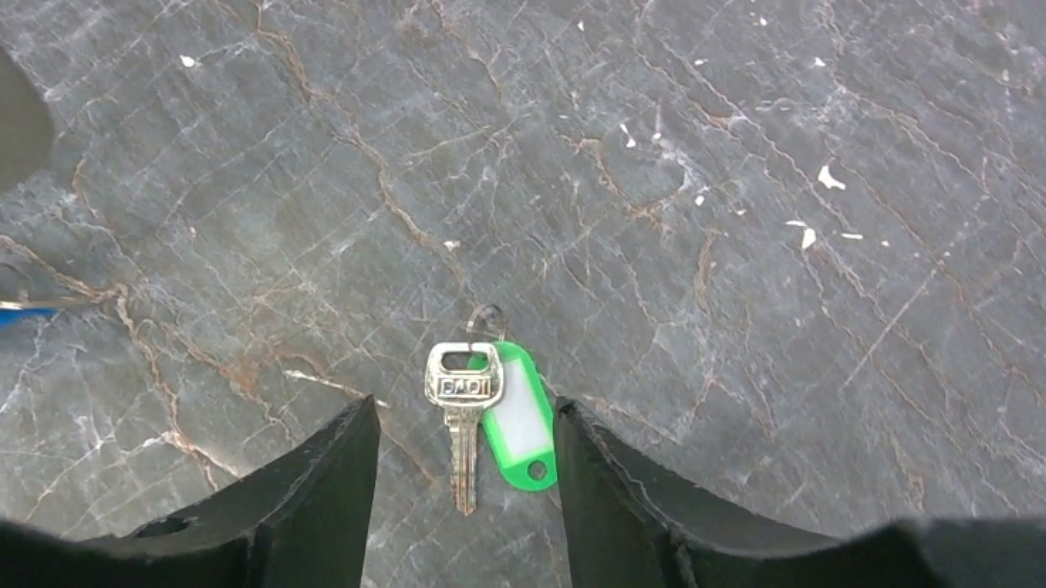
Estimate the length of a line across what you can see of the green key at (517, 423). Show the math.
Actual size ≈ 4.6 cm
Edge pixels: (512, 343), (522, 489)
Apparent size = √((522 - 512)² + (489 - 343)²) = 146 px
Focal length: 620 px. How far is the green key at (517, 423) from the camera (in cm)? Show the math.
Depth = focal length × actual size / apparent size = 620 × 4.6 / 146 = 19.5 cm
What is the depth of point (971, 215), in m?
0.227
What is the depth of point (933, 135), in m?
0.231
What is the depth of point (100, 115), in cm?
19.5
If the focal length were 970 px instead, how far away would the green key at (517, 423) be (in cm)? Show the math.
Depth = focal length × actual size / apparent size = 970 × 4.6 / 146 = 30.6 cm
